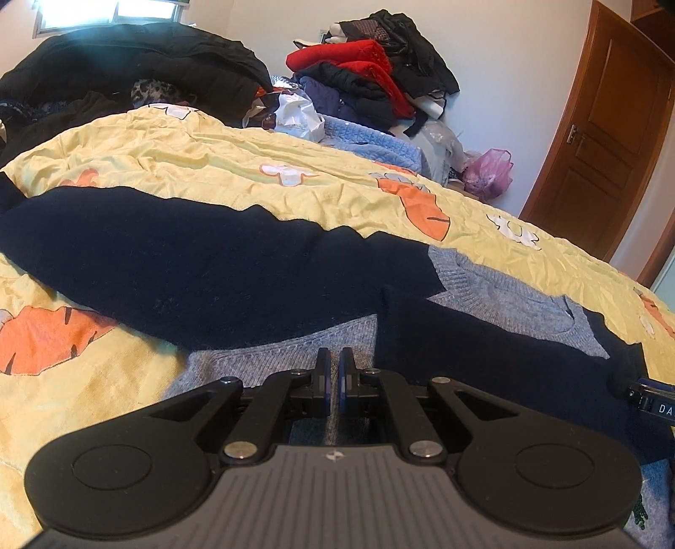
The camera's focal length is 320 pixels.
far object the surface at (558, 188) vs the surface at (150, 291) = surface at (558, 188)
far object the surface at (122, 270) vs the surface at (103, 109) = surface at (103, 109)
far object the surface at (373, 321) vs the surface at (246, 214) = surface at (246, 214)
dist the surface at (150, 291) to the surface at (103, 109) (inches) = 16.6
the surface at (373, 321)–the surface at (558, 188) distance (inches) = 91.3
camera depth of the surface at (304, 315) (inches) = 6.8
